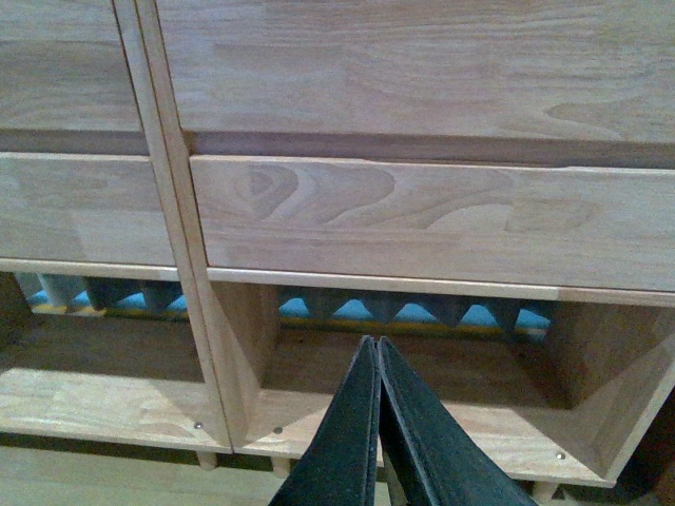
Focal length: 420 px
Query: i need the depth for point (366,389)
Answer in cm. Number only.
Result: 7.9
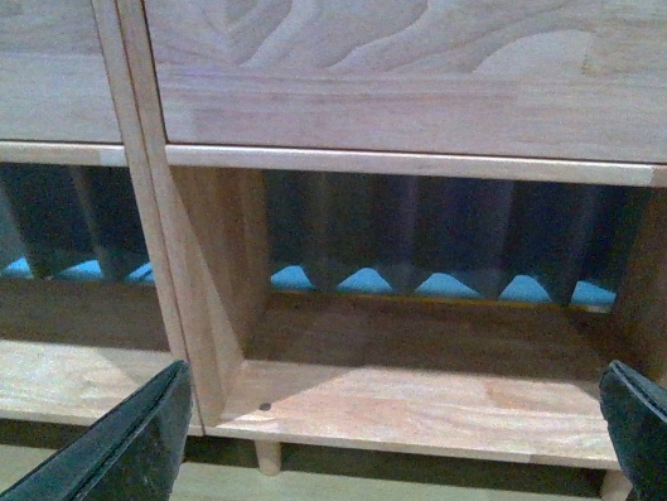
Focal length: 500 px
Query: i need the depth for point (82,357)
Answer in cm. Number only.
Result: 76.4
